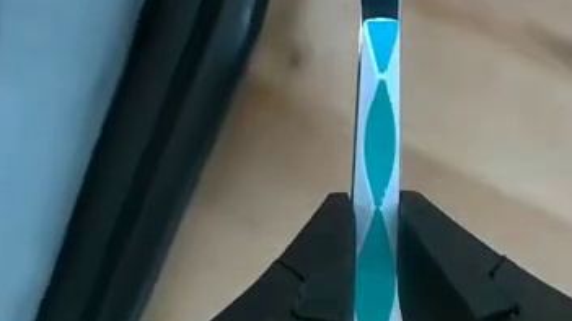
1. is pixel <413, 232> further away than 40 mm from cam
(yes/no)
Yes
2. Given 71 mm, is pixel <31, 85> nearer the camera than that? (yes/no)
No
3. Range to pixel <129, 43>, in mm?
147 mm
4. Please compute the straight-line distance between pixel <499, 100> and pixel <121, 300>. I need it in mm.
122 mm
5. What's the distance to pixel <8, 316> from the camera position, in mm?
183 mm
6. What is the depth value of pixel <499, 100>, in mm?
134 mm
